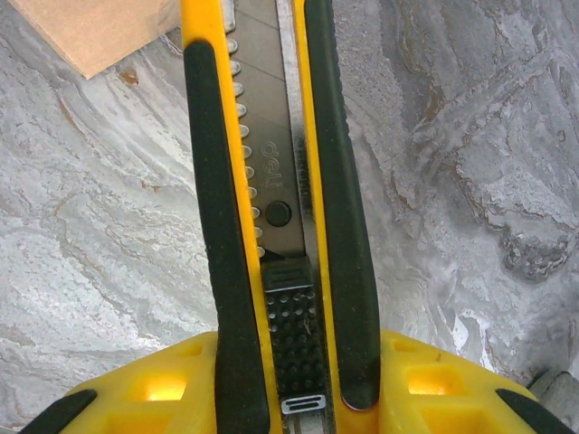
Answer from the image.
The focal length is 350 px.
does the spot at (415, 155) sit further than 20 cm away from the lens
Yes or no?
yes
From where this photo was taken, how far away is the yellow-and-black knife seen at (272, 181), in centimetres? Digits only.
8.0
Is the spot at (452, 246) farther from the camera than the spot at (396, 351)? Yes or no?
yes
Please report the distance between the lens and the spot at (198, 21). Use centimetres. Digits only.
7.0
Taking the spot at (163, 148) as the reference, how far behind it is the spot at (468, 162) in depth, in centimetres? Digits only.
9.9
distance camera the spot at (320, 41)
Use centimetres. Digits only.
7.1
